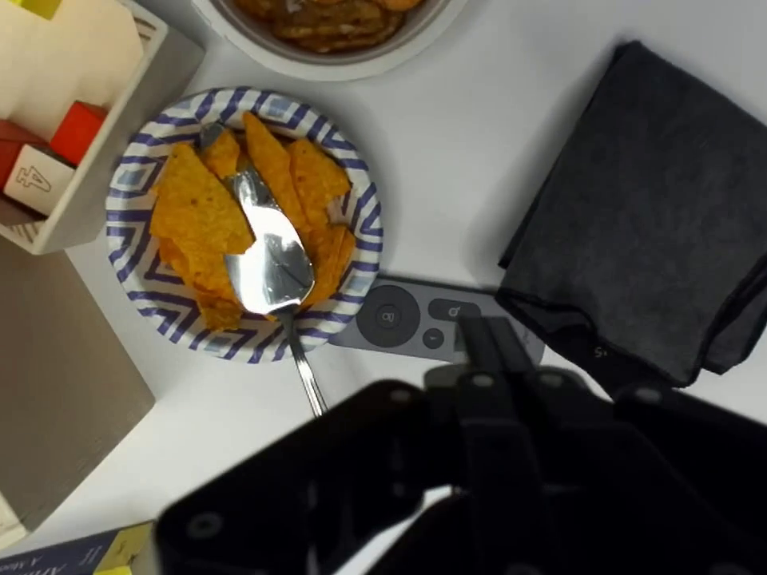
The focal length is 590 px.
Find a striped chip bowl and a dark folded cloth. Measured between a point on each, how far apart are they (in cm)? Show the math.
Striped chip bowl: at (363, 231), depth ≈ 31.9 cm
Dark folded cloth: at (665, 208), depth ≈ 33.5 cm
Gap across the image ≈ 17.3 cm
Depth gap = 33.5 - 31.9 = 1.6 cm
Total distance = √(gap across the image² + depth gap²) = √(17.3² + 1.6²) = 17.4 cm
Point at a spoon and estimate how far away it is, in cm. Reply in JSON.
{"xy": [274, 263], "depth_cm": 33.0}
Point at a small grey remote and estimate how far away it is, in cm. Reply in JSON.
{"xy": [388, 316], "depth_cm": 35.7}
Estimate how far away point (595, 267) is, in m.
0.338
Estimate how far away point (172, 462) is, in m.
0.384
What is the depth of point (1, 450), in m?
0.244
